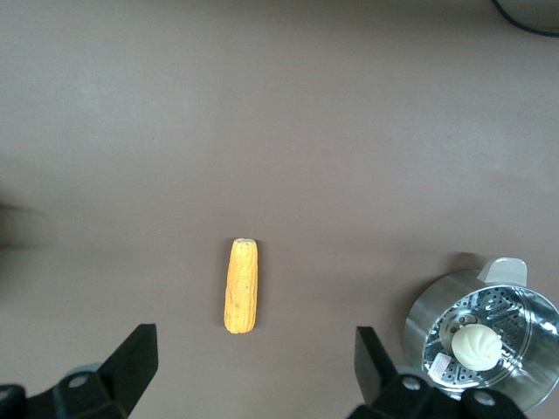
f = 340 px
How far does the yellow corn near <239, 318> sit to either side of the jaws? Give it in m. Roughly is fine. Tell me briefly.

About 0.05 m left.

how far forward must the claw go to be level with the yellow corn near <239, 318>
Give it in m. Roughly is fine. Tell me briefly.

Roughly 0.36 m ahead of the tips.

